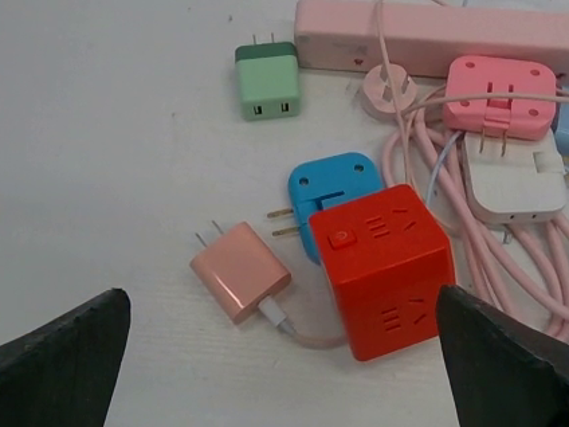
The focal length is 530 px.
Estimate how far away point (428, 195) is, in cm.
31.6
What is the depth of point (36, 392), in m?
0.10
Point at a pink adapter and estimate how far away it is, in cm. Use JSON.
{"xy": [473, 75], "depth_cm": 32.6}
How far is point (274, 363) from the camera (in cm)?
30.0
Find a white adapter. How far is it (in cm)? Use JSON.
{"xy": [514, 176], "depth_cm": 30.9}
